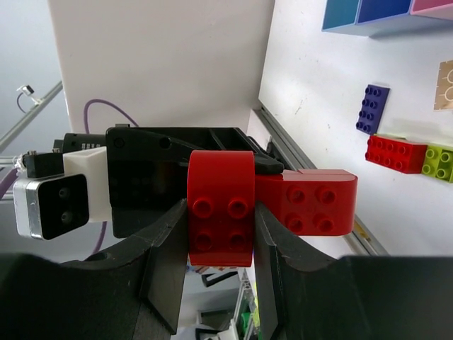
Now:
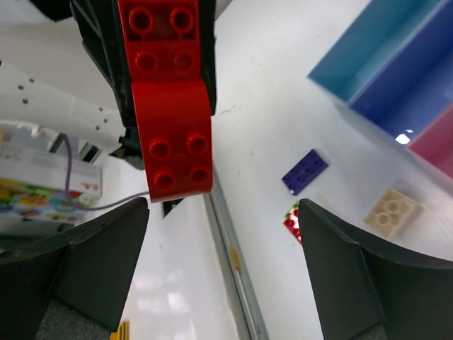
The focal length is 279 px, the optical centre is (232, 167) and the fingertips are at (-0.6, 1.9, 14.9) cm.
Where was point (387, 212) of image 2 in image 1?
[452, 85]
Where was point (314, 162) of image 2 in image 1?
[373, 94]
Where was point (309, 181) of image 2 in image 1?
[380, 114]
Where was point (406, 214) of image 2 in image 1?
out of view
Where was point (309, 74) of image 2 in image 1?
[322, 28]
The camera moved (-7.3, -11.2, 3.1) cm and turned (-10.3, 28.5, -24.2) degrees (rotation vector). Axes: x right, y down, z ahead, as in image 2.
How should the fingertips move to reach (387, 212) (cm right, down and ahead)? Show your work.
Same point in image 1: (452, 85)
Lens distortion: small
Without the rotation = (452, 85) rotated by (10.3, -28.5, 24.2) degrees = (307, 109)
Parallax in y = 109 − 212 = -103 px
Pixels from centre = 109 − 167 = -58 px
Depth = (focal length × move down − pixels from centre × move ahead) / parallax = (279 × (-11.2) − (-58) × 3.1) / (-103) = (-3124.8 − (-179.8)) / (-103) = -2945 / (-103) = 28.6 cm
Right of the camera ≈ 16.1 cm
Down from the camera ≈ 4.6 cm
From the fingertips = (right, down, depth) − fingertips = (16.1, 4.6, 28.6) − (-0.6, 1.9, 14.9) = (16.7, 2.7, 13.7) cm
Would closing now pinch that exact spot? no
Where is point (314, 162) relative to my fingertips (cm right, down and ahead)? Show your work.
Same point in image 1: (373, 94)
Lens distortion: small
Without the rotation = (373, 94) rotated by (10.3, -28.5, 24.2) degrees = (255, 84)
Parallax in y = 84 − 162 = -78 px
Pixels from centre = 84 − 167 = -83 px
Depth = (focal length × move down − pixels from centre × move ahead) / parallax = (279 × (-11.2) − (-83) × 3.1) / (-78) = (-3124.8 − (-257.3)) / (-78) = -2867.5 / (-78) = 36.8 cm
Right of the camera = (x − centre x) × depth / focal length = (314 − 232) × 36.8 / 279 = 10.8 cm
Down from the camera = (y − centre y) × depth / focal length = (162 − 167) × 36.8 / 279 = -0.7 cm
From the fingertips = (right, down, depth) − fingertips = (10.8, -0.7, 36.8) − (-0.6, 1.9, 14.9) = (11.4, -2.6, 21.9) cm
Would closing now pinch that exact spot? no
